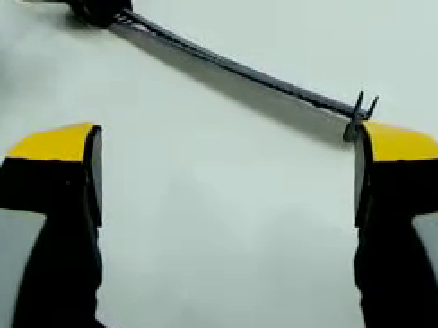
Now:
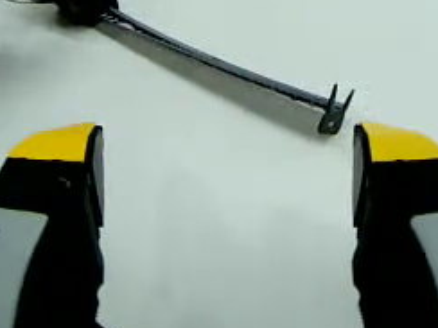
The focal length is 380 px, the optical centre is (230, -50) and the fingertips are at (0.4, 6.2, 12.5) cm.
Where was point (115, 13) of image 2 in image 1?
[129, 14]
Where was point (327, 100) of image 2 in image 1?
[353, 108]
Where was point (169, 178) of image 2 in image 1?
[175, 179]
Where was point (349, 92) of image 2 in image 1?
[373, 99]
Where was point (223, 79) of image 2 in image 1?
[239, 83]
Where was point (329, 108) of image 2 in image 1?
[354, 116]
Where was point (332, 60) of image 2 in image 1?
[342, 62]
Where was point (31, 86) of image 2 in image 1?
[40, 87]
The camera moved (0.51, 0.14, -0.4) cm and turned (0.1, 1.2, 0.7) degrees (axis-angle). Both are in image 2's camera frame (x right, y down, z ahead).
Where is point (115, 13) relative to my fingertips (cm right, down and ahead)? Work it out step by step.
Match in image 1: (129, 14)
Lens distortion: small
Without the rotation = (129, 14) rotated by (-0.1, -1.2, -0.7) degrees = (121, 16)
Disparity in x = 121 - 115 = 6 px, too small to triangulate
Depth ≈ 33.1 cm
Right of the camera ≈ -10.4 cm
Down from the camera ≈ 5.7 cm
Offset = (right, down, depth) - fingertips = (-10.4, 5.7, 33.1) - (0.4, 6.2, 12.5) = (-10.8, -0.5, 20.6) cm
Between the fingers? no
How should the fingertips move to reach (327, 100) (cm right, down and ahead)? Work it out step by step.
Match in image 1: (353, 108)
Lens distortion: too large to triangulate
Depth ≈ 17.5 cm
Right of the camera ≈ 4.9 cm
Down from the camera ≈ 7.5 cm
Offset = (right, down, depth) - fingertips = (4.9, 7.5, 17.5) - (0.4, 6.2, 12.5) = (4.5, 1.3, 5.0) cm
Between the fingers? no
